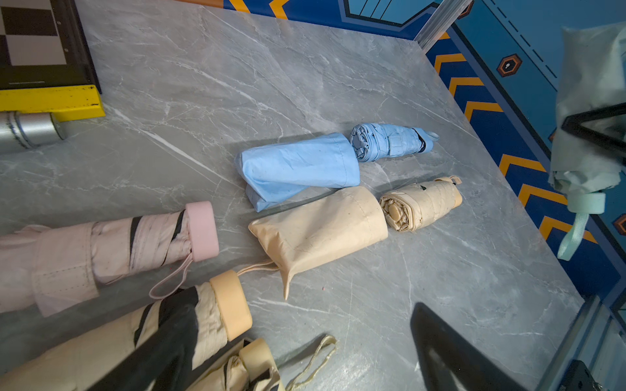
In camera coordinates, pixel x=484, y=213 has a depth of 44.1 cm.
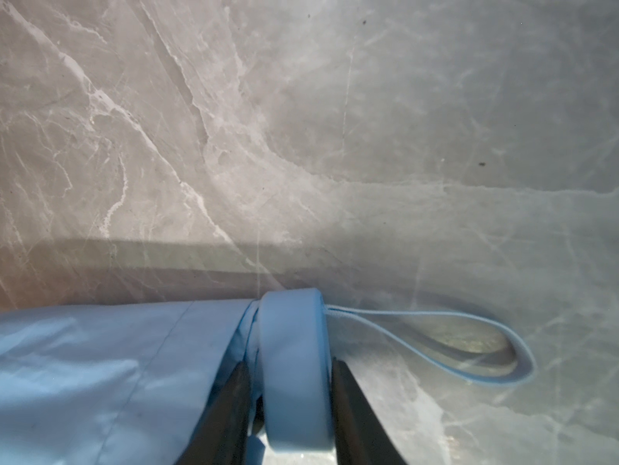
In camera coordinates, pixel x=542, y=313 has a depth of 10.3 cm.
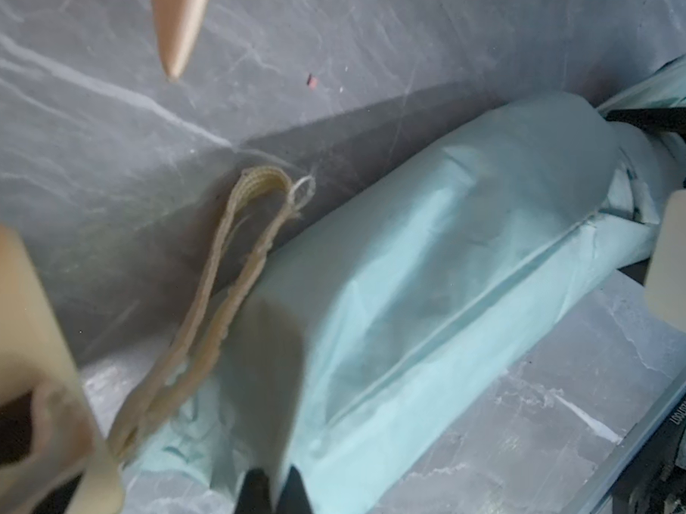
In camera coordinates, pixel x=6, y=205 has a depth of 9.4 cm.
